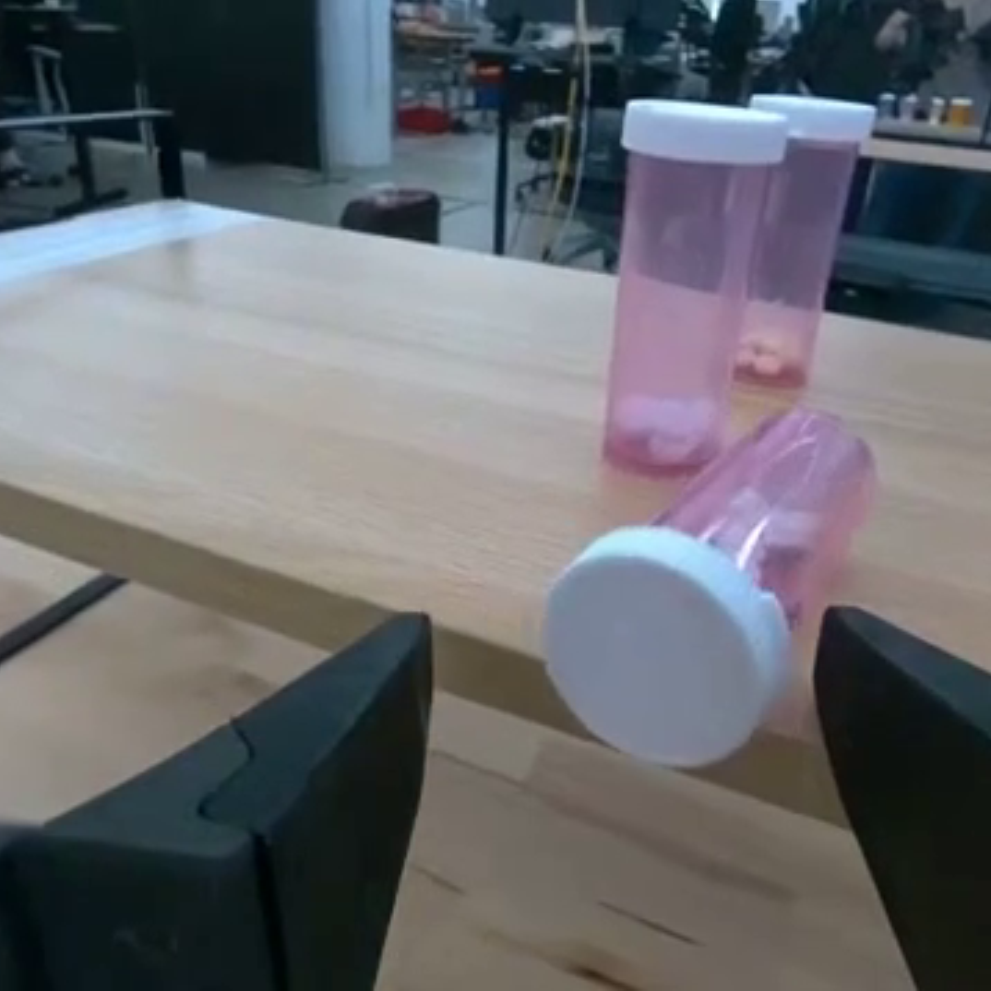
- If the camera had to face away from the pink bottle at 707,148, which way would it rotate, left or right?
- Left.
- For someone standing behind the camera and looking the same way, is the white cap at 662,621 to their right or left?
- Right.
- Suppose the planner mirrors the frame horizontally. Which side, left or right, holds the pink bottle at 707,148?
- Left.
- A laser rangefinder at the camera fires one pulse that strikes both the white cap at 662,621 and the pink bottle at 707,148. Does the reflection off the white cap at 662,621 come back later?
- No.
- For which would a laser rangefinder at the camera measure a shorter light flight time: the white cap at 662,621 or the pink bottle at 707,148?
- The white cap.
